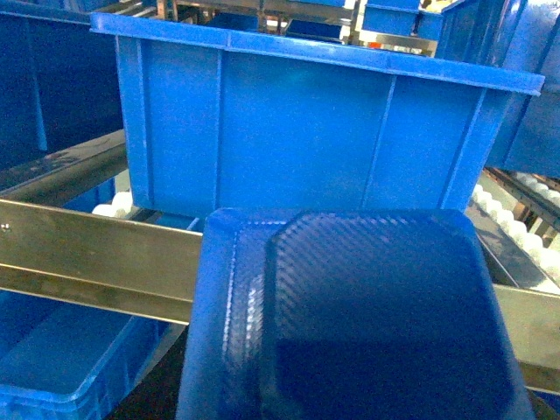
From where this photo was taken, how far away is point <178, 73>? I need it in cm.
Around 27.8 centimetres.
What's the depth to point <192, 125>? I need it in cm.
Approximately 29.8 centimetres.
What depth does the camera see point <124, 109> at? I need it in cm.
29.4 centimetres or so.
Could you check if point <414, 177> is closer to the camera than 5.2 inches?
Nope
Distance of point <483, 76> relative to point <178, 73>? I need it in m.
That's roughly 0.226 metres.
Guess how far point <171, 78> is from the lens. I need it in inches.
11.1 inches from the camera.
